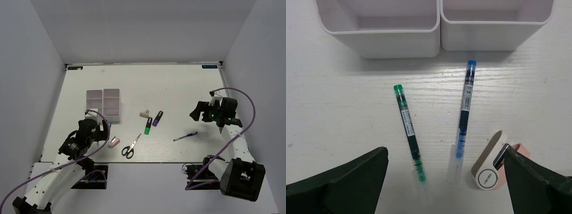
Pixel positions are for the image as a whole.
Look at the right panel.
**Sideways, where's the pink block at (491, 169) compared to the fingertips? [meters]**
0.046 m right

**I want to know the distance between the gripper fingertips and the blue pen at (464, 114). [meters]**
0.094 m

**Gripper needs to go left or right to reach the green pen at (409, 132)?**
left

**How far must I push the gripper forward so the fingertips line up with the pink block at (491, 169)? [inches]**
1.0 in

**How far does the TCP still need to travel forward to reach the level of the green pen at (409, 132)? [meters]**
0.062 m

